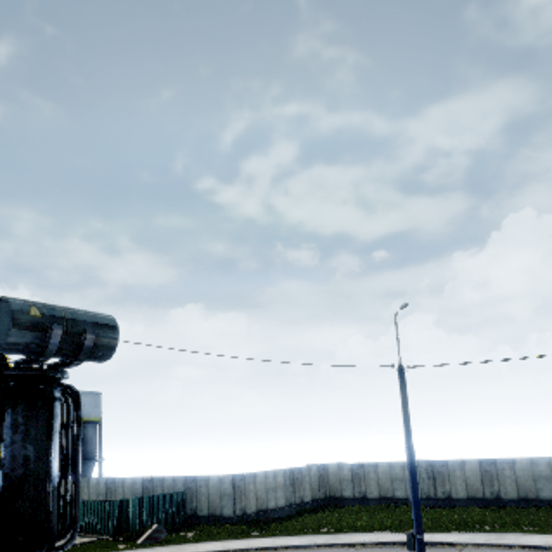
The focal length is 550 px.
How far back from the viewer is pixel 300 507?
43.7 metres

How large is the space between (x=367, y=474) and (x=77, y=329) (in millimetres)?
41798

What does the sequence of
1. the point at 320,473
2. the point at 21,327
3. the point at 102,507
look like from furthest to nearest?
the point at 320,473 → the point at 102,507 → the point at 21,327

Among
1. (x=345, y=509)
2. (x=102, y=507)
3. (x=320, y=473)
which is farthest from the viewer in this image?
(x=320, y=473)

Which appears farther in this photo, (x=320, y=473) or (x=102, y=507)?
(x=320, y=473)

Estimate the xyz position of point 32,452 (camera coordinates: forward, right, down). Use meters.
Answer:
(8.02, -3.61, 2.67)

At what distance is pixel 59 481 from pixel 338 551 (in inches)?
872

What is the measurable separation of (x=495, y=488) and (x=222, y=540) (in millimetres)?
20467

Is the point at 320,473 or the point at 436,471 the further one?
the point at 320,473

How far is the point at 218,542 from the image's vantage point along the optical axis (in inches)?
1220

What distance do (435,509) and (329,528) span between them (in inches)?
377

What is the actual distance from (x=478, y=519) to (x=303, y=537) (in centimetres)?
1065

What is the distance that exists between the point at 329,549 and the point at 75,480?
23.5 meters

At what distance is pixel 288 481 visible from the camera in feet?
142

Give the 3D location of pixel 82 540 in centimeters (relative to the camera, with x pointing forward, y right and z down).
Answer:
(3472, -1259, 1743)

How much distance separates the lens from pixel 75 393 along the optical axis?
8712 mm

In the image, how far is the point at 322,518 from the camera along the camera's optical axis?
37331 millimetres

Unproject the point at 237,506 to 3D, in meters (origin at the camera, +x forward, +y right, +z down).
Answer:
(38.28, -2.71, 16.68)

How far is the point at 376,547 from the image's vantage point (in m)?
27.8

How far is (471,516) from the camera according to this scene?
3412 cm

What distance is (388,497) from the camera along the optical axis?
1723 inches

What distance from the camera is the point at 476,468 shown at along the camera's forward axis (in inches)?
1582

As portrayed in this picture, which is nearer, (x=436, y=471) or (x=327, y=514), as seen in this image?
(x=327, y=514)
